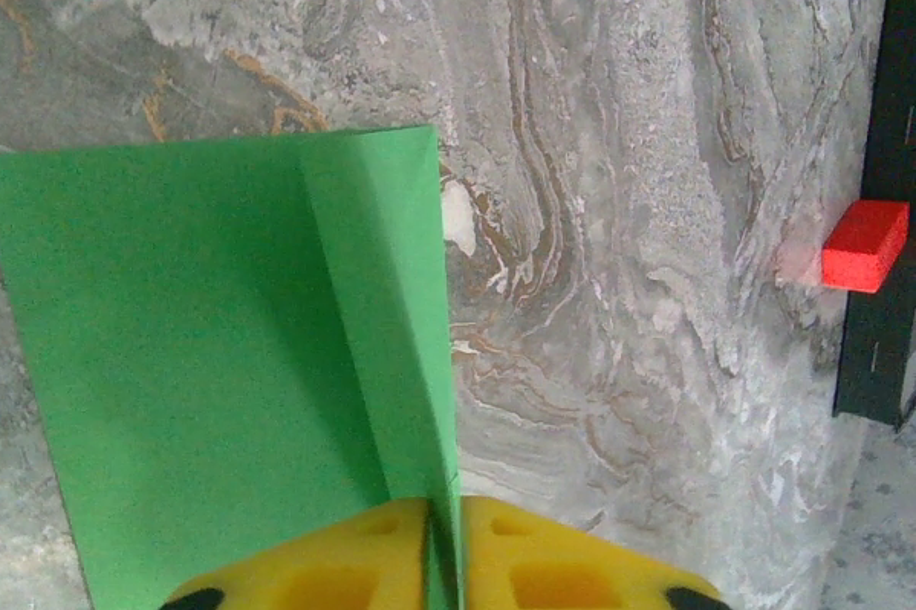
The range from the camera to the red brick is 14 inches.
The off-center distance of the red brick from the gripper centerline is 10 inches to the right.
